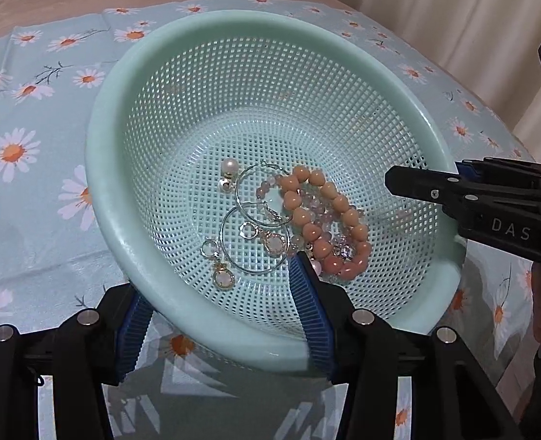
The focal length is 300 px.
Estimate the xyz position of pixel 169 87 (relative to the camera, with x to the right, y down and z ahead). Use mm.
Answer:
(-57, -76, 154)

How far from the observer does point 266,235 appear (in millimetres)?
186

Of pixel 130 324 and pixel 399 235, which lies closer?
pixel 130 324

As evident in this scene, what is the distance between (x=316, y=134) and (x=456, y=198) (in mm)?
126

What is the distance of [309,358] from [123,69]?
0.467 ft

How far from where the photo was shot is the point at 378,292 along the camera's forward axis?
17.0 cm

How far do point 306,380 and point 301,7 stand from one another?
700mm

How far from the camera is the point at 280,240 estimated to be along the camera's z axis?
18.8 cm

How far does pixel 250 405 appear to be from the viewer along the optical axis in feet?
0.510

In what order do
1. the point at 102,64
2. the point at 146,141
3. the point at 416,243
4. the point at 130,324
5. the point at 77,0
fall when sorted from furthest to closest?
the point at 77,0 > the point at 102,64 > the point at 416,243 > the point at 146,141 > the point at 130,324

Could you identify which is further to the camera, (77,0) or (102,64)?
(77,0)

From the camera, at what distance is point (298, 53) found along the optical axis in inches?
7.55

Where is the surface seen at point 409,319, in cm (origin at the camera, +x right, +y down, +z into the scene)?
(6.4, 4.6, 12.1)

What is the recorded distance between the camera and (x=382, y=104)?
0.650 ft

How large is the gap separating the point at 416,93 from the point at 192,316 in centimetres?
48.4

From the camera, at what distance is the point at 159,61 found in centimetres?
13.5

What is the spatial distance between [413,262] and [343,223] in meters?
0.058

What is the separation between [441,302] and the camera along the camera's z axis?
12.6 centimetres

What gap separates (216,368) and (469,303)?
0.766 feet

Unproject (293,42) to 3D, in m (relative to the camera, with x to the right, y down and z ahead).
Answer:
(0.020, -0.123, 0.185)

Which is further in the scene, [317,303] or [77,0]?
[77,0]

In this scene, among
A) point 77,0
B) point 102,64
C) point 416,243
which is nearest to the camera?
point 416,243

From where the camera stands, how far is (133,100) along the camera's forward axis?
0.400ft
